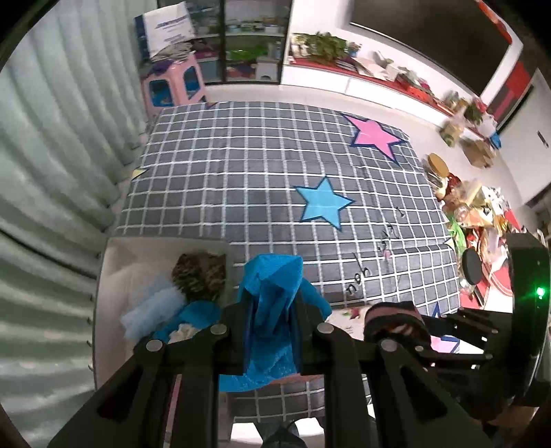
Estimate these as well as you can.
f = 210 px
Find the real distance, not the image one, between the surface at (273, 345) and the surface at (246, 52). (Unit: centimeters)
The direct distance between the surface at (273, 345) and the surface at (246, 52) works out to 179.7 centimeters.
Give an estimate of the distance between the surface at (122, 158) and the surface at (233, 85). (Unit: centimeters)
A string stretched from the surface at (122, 158) to the surface at (233, 85) would measure 106.5 centimeters.
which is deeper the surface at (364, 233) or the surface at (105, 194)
Given the surface at (364, 233) and the surface at (105, 194), the farther one from the lens is the surface at (105, 194).
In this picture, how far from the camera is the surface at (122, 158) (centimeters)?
From the viewpoint of this photo, the surface at (122, 158) is 95.9 centimeters away.
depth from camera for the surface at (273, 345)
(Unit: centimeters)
The z-distance from the camera to the surface at (273, 345) is 9.8 centimeters.
